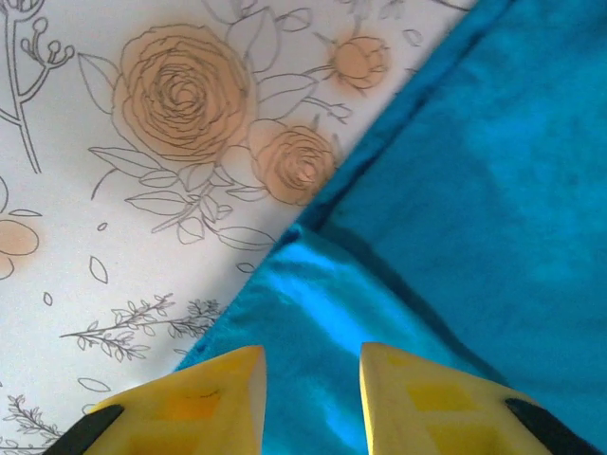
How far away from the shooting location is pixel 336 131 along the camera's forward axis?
12.5 cm

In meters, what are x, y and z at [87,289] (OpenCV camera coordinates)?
(-0.071, 0.020, 0.118)

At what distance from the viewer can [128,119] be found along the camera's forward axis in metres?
0.105

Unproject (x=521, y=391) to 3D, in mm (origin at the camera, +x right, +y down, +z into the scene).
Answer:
(121, 92, 206)

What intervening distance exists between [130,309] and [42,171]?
51 mm

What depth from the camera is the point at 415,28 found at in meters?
0.121

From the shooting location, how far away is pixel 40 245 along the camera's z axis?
0.109m

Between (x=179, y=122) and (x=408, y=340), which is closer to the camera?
(x=179, y=122)

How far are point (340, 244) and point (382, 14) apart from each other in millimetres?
78

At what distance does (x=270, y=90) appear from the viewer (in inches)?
4.50

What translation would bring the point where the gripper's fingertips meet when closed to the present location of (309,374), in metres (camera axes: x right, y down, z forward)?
(-0.001, 0.024, 0.053)

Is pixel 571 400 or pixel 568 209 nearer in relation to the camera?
pixel 568 209

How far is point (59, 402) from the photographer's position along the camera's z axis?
12.8cm

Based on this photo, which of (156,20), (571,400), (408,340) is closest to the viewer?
(156,20)

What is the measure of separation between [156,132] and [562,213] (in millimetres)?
175

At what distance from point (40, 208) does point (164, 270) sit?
0.131 ft

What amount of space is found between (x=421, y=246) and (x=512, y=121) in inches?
2.37

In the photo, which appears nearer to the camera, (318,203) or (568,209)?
(318,203)

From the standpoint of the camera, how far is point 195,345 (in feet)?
0.447

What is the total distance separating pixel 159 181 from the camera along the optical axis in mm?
114

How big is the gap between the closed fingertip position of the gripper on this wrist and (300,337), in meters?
0.048

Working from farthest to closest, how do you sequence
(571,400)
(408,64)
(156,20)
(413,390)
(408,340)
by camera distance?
(571,400) → (408,340) → (408,64) → (156,20) → (413,390)

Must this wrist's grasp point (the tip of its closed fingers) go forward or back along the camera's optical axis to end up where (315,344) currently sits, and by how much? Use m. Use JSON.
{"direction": "forward", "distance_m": 0.050}

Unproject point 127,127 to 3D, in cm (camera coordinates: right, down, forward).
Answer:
(-5.2, -2.9, 10.6)

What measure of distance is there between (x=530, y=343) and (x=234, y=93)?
7.58 inches

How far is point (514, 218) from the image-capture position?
0.162 metres

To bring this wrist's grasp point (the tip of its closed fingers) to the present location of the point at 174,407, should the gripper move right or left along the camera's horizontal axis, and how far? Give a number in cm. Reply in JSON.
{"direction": "left", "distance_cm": 2.8}
